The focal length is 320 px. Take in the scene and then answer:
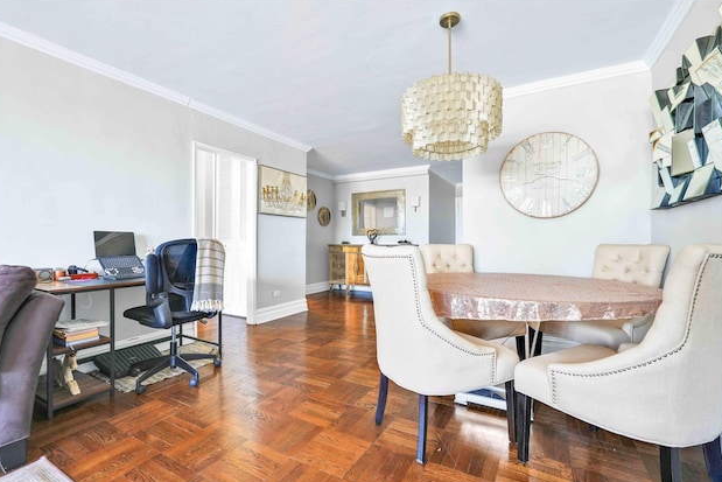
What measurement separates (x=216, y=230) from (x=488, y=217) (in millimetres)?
3365

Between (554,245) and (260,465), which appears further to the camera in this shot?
(554,245)

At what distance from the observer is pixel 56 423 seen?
172 cm

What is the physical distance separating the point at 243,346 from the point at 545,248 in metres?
2.86

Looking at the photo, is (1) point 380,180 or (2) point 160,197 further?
(1) point 380,180

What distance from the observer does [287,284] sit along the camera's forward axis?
4317 millimetres

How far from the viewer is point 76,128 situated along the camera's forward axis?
93.7 inches

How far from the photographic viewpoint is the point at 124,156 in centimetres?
265

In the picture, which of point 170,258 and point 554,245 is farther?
point 554,245

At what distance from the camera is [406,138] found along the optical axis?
2018 mm

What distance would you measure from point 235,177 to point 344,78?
82.2 inches

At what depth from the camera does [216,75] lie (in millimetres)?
2648

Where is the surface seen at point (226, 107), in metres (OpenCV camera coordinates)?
(-1.36, -1.35, 3.28)

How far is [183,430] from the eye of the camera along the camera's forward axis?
1675 millimetres

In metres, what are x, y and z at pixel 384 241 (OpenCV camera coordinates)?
(0.44, 0.00, 6.14)

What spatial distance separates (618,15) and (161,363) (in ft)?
12.2

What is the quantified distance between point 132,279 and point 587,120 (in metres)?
3.72

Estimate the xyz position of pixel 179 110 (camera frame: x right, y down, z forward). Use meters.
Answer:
(-1.72, -1.23, 3.04)

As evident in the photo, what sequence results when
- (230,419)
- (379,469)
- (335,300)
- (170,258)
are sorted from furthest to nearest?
1. (335,300)
2. (170,258)
3. (230,419)
4. (379,469)

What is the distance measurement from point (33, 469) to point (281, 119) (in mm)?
3245

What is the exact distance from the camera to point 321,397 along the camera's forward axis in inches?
80.5

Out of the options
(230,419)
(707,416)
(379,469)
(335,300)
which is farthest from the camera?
(335,300)

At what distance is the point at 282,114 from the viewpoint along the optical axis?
345 cm
